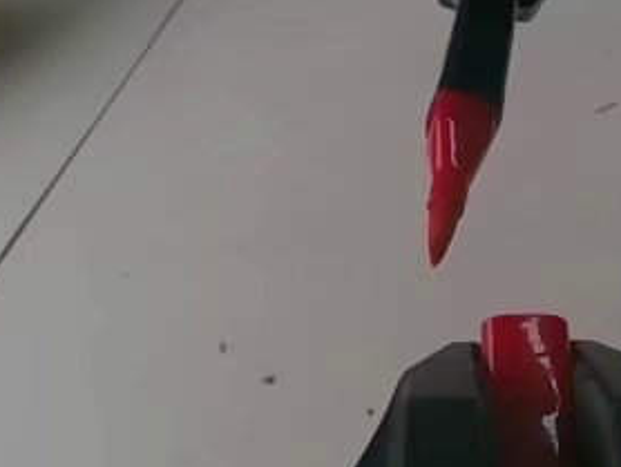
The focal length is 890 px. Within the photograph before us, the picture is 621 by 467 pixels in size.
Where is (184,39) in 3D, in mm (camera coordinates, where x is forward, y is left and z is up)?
(380, 51, 79)

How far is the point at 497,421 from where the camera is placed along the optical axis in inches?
3.39

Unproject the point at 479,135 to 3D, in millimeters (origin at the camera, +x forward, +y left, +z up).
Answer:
(124, -24, 14)

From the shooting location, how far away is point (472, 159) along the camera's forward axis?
0.407 feet

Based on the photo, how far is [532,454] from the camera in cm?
8.3

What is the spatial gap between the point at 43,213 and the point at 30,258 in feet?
0.078

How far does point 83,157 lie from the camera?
33.2cm

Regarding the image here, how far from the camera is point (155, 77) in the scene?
1.185ft

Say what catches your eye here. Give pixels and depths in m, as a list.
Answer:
- small red cap (528, 436): 0.084 m

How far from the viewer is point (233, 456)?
18.7 cm

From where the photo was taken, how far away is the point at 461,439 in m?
0.072

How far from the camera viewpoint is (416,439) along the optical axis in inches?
2.83
